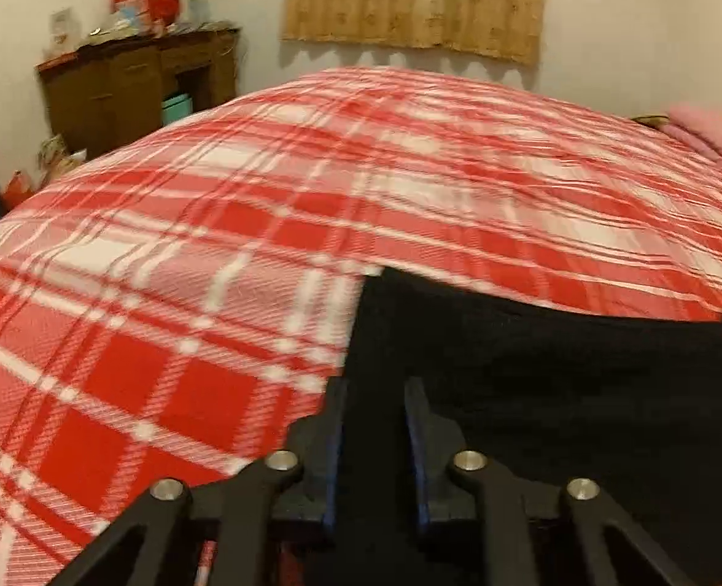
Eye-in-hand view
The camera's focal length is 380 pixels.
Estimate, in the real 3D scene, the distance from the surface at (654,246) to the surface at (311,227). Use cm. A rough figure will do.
About 30 cm
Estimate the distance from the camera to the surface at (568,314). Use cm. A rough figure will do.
About 16 cm
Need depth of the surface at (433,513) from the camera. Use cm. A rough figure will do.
About 7 cm
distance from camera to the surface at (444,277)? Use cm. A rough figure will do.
About 20 cm
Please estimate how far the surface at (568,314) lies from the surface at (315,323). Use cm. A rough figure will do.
About 11 cm
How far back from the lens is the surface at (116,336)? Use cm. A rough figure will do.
About 14 cm
